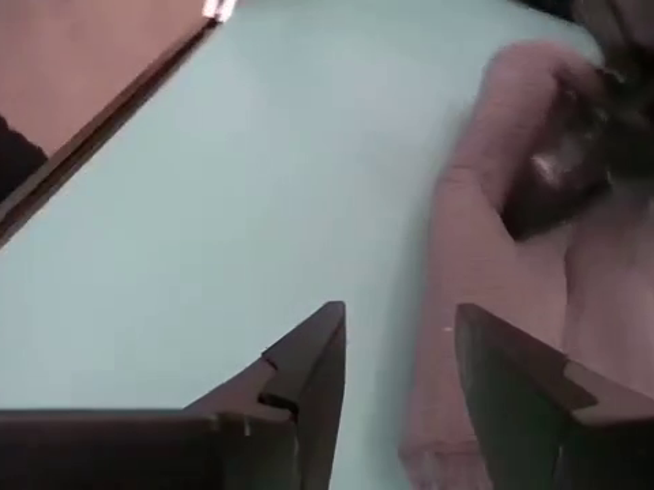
<question>Checking: how far is the spot at pixel (578, 154) from my camera right now? Measure in m. Answer in JSON.</question>
<answer>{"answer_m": 0.215}</answer>
<question>In this photo, does the spot at pixel (89, 225) lie less than 0.3 m from the point the shot was taken from? Answer in JSON.</question>
<answer>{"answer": true}</answer>
<question>how far is the spot at pixel (368, 391) from the spot at pixel (337, 466) in real life
Measure in m. Answer in JSON.</question>
<answer>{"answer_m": 0.037}</answer>
<question>what depth is the spot at pixel (337, 466) at
Measure in m. Answer in JSON.</question>
<answer>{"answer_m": 0.193}</answer>
<question>i need the depth for the spot at pixel (239, 293)
Measure in m. Answer in JSON.</question>
<answer>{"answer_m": 0.235}</answer>
<question>For this image, determine the depth of the spot at pixel (85, 361). Measure in m. Answer in JSON.</question>
<answer>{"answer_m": 0.208}</answer>
<question>Depth reading at the spot at pixel (147, 325)? Measure in m. Answer in JSON.</question>
<answer>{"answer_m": 0.220}</answer>
<question>Work out how far the spot at pixel (368, 391) is from the camera's viewpoint. Measure in m. Answer in JSON.</question>
<answer>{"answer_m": 0.212}</answer>
